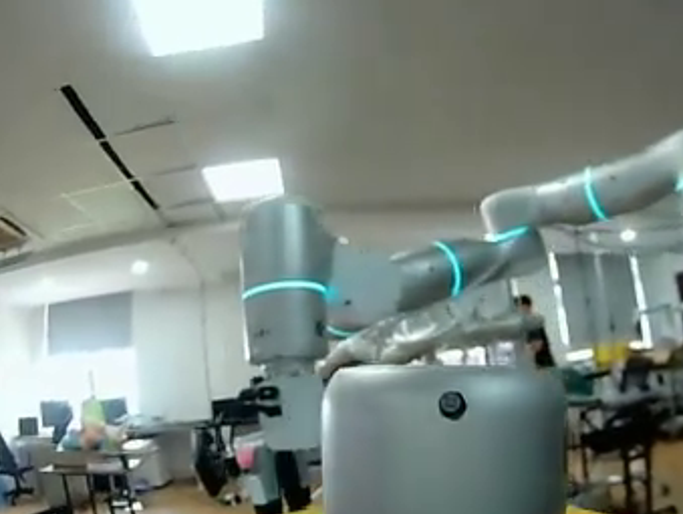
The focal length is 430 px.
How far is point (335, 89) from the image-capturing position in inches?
96.64

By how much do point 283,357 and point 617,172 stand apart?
56.1cm

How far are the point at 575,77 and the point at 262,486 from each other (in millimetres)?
2763

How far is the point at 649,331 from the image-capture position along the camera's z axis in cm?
400.5

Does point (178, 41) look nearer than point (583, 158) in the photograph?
Yes

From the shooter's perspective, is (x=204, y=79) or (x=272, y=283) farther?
(x=204, y=79)

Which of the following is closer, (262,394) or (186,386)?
(262,394)

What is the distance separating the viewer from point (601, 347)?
13.126ft

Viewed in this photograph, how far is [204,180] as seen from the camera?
330.8cm

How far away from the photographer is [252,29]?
1828 millimetres

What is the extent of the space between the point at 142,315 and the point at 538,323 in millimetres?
4371

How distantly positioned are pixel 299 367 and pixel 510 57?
92.22 inches

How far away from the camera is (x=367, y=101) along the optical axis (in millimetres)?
2596

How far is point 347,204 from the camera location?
4115 mm

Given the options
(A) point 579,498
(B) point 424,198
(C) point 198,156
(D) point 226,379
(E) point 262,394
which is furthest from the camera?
(D) point 226,379

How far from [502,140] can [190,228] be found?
290.1 cm

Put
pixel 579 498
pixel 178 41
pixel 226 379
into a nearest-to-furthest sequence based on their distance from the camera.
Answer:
pixel 579 498 → pixel 178 41 → pixel 226 379

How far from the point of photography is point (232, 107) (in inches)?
98.38

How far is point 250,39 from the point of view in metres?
1.90

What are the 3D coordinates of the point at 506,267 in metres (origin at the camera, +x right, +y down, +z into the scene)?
(0.269, 0.013, 0.663)

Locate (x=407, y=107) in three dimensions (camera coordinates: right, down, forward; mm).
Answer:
(387, -987, 2672)

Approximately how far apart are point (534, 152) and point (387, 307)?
319.4 cm

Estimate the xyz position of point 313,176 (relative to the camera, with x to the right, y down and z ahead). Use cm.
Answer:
(-25.1, -66.8, 352.3)
